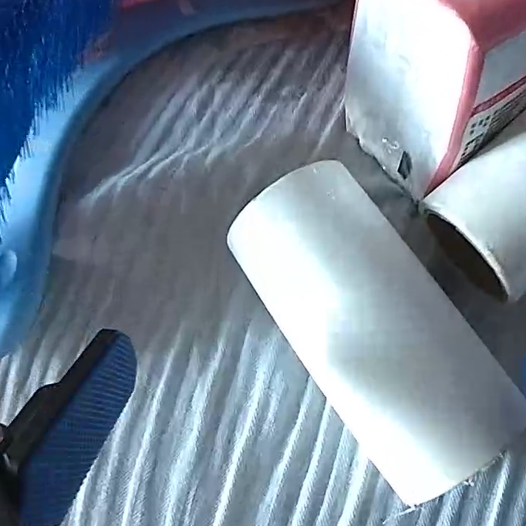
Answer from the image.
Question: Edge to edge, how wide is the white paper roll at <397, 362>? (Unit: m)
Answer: 0.044 meters

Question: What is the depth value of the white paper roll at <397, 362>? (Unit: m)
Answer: 0.118 meters

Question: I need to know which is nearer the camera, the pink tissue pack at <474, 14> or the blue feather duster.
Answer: The pink tissue pack

